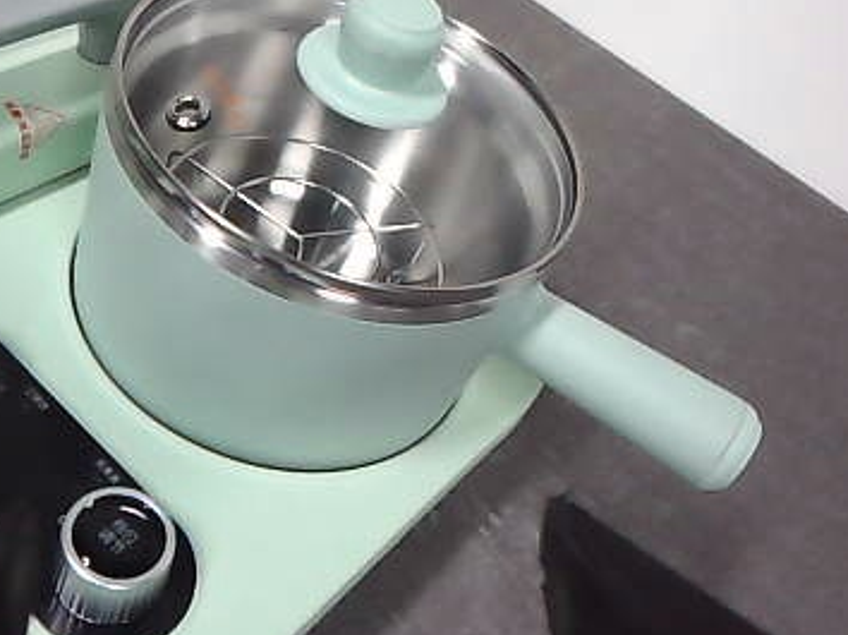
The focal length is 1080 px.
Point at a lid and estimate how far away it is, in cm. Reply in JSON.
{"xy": [377, 188], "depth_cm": 38.4}
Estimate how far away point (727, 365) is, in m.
0.537
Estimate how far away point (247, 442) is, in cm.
34.3
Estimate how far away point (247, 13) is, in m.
0.366
